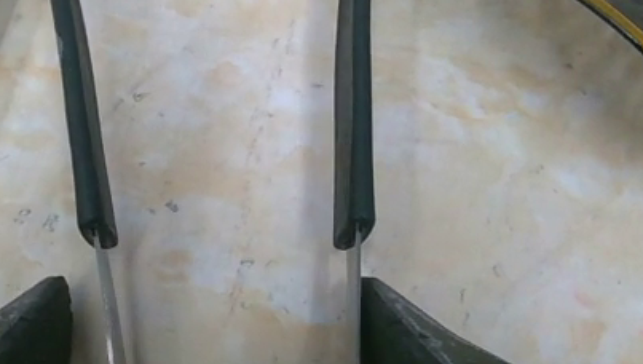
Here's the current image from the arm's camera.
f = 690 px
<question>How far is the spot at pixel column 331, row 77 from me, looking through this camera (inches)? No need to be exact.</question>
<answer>7</answer>
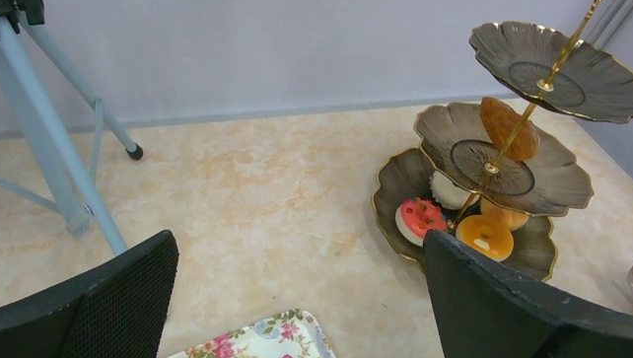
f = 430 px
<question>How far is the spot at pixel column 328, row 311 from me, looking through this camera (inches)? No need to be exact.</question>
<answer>19</answer>
